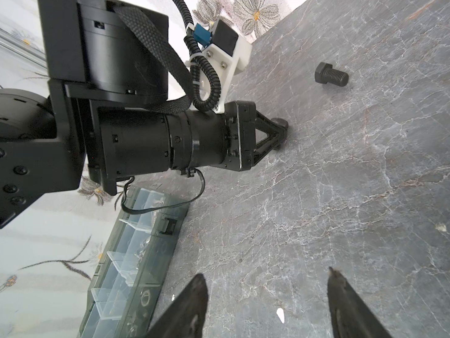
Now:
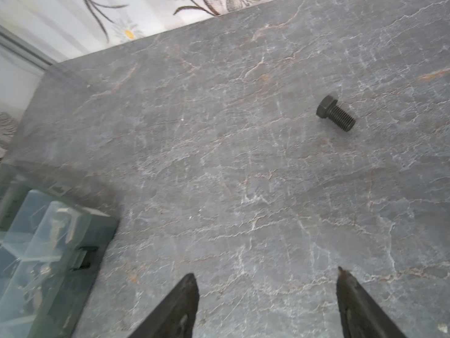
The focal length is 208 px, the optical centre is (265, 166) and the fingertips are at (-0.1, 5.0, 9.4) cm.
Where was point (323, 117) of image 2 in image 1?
[324, 82]
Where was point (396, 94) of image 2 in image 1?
[385, 41]
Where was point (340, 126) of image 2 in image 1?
[337, 84]
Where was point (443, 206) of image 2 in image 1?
[434, 117]
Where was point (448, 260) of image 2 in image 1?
[443, 164]
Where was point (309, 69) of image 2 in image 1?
[313, 52]
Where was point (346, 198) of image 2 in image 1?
[345, 139]
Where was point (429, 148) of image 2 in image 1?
[418, 73]
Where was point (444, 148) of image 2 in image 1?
[433, 67]
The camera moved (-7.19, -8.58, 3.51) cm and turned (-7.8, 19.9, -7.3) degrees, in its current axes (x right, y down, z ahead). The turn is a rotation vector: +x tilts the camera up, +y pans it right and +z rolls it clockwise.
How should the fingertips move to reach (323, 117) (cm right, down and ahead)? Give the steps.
Same point in image 1: (324, 82)
Lens distortion: small
Without the rotation = (324, 82) rotated by (7.8, -19.9, 7.3) degrees = (264, 56)
Disparity in y = 56 − 117 = -61 px
Pixels from centre = 56 − 166 = -110 px
Depth = (focal length × move down − pixels from centre × move ahead) / disparity = (208 × (-8.58) − (-110) × 3.51) / (-61) = (-1784.64 − (-386.1)) / (-61) = -1398.54 / (-61) = 22.9 cm
Right of the camera ≈ 6.3 cm
Down from the camera ≈ -5.1 cm
From the fingertips = (right, down, depth) − fingertips = (6.3, -5.1, 22.9) − (-0.1, 5.0, 9.4) = (6.4, -10.1, 13.5) cm
Between the fingers? no
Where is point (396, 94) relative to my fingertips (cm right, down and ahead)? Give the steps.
Same point in image 1: (385, 41)
Lens distortion: small
Without the rotation = (385, 41) rotated by (7.8, -19.9, 7.3) degrees = (323, 32)
Disparity in x = 323 − 396 = -73 px
Pixels from centre = 323 − 265 = 58 px
Depth = (focal length × move right − pixels from centre × move ahead) / disparity = (208 × (-7.19) − 58 × 3.51) / (-73) = (-1495.52 − 203.58) / (-73) = -1699.1 / (-73) = 23.3 cm
Right of the camera ≈ 14.5 cm
Down from the camera ≈ -7.6 cm
From the fingertips = (right, down, depth) − fingertips = (14.5, -7.6, 23.3) − (-0.1, 5.0, 9.4) = (14.6, -12.6, 13.9) cm
Between the fingers? no
